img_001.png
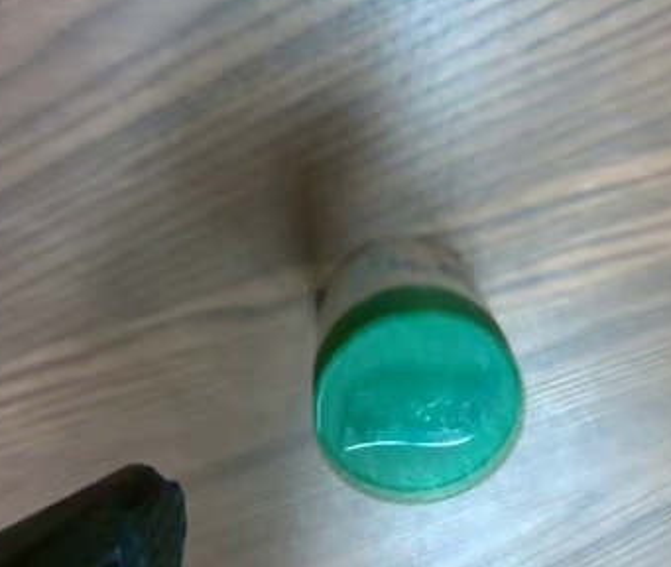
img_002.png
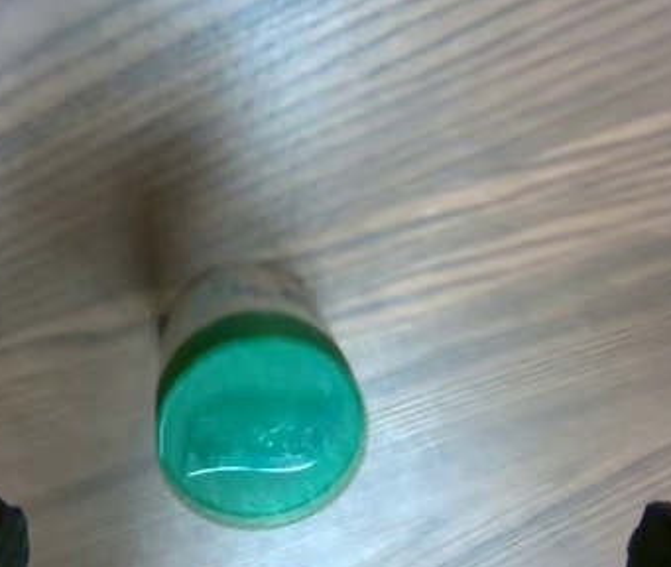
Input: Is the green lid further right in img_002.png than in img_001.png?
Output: No
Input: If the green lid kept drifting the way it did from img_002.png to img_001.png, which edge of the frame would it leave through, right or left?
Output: Right
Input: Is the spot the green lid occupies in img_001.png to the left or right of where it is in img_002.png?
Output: Right
